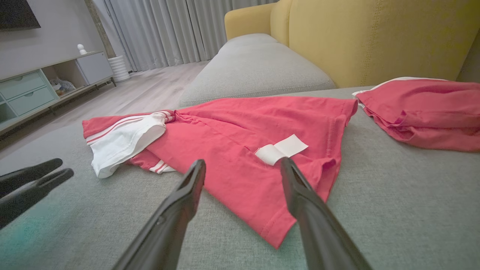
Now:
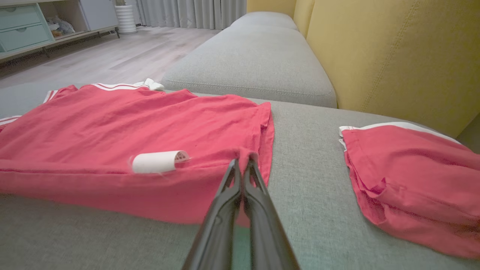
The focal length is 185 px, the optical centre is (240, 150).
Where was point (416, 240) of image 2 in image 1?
[442, 146]
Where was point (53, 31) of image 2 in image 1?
[57, 91]
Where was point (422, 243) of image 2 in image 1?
[448, 147]
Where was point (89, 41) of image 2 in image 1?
[89, 95]
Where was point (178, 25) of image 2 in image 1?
[167, 65]
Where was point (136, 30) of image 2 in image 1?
[129, 77]
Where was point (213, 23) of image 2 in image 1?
[199, 56]
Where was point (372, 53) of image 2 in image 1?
[357, 39]
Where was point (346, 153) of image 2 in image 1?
[365, 108]
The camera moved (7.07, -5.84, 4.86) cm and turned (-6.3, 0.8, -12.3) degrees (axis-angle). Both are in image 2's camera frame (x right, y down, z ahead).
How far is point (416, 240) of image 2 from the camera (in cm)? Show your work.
Match in image 1: (442, 146)
Lens distortion: too large to triangulate
Estimated depth: about 15.8 cm
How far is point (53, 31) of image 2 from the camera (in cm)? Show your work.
Match in image 1: (57, 91)
Lens distortion: too large to triangulate
Estimated depth: about 177.4 cm
